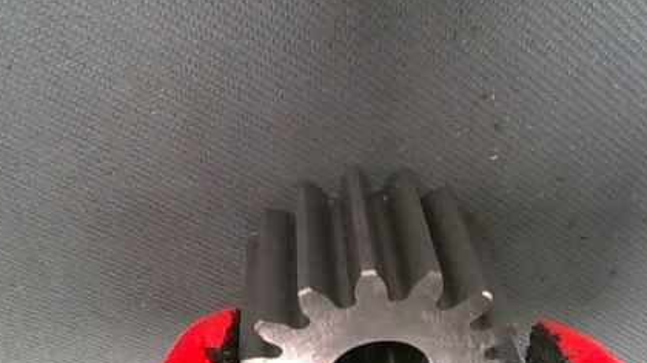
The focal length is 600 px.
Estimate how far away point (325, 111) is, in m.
0.088
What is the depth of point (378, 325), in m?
0.079
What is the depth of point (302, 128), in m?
0.090
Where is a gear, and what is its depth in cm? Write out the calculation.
Location: (372, 333)
Opposite edges: (242, 360), (487, 265)
Span in pixels = √((487 - 242)² + (360 - 265)²) = 263 px
True span ≈ 3.6 cm
Depth = focal length × true span / span in pixels = 600 × 3.6 / 263 = 8.2 cm
